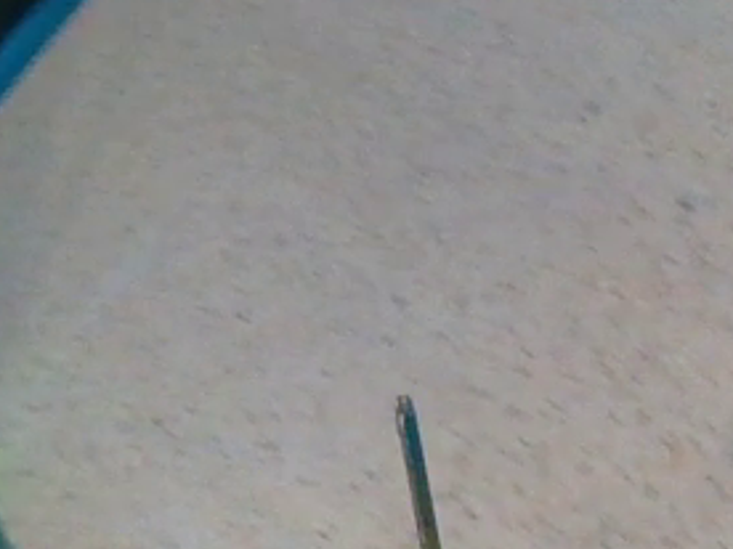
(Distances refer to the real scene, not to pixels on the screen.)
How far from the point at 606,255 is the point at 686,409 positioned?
2.67 inches

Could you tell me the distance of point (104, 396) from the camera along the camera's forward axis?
48.1 centimetres

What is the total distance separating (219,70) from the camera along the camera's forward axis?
1.823ft

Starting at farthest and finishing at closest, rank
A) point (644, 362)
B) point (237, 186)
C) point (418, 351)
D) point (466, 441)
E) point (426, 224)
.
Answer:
point (237, 186) → point (426, 224) → point (418, 351) → point (466, 441) → point (644, 362)

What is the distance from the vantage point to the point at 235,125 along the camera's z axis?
52.3 cm

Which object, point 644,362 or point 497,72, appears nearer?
point 644,362

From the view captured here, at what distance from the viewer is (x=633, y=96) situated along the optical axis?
0.387 m

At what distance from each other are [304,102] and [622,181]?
185 mm

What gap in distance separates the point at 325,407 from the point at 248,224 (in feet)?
0.379

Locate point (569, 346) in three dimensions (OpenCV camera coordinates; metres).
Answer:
(0.070, 0.025, 0.351)

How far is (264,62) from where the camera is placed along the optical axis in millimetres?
536

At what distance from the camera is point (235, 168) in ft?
1.665

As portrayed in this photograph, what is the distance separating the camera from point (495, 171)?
41.0 cm

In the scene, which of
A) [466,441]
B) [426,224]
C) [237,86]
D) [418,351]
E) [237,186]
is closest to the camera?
[466,441]

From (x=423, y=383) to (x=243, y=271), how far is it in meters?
0.123

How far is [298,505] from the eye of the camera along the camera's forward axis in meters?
0.386

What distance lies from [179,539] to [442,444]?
0.120 m

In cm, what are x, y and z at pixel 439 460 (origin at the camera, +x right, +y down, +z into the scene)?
(2.6, 6.5, 36.0)

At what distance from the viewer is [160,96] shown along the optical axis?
0.575m

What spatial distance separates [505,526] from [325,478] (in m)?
0.080

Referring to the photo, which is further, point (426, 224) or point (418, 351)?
point (426, 224)

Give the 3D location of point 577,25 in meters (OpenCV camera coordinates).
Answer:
(0.086, -0.102, 0.422)

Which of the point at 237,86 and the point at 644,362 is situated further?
the point at 237,86
